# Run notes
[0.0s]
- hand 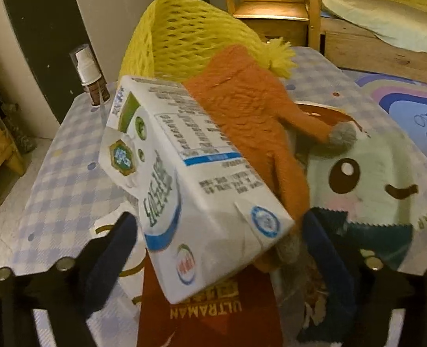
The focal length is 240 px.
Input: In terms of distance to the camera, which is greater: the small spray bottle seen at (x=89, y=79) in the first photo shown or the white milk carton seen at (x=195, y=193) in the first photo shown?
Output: the small spray bottle
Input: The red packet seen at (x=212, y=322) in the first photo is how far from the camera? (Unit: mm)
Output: about 116 mm
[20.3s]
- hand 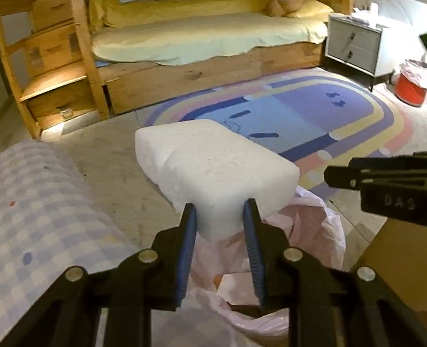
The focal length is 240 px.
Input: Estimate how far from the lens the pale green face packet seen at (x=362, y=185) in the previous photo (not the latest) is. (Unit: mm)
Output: about 127 mm
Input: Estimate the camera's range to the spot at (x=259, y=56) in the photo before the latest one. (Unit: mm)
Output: about 204 mm
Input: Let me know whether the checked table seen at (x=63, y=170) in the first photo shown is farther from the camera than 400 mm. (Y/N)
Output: N
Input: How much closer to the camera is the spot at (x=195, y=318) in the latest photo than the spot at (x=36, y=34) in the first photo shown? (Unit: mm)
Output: 504 mm
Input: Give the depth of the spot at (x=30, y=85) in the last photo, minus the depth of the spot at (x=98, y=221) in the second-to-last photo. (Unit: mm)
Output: 850 mm
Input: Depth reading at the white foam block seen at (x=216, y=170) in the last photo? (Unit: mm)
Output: about 125 mm
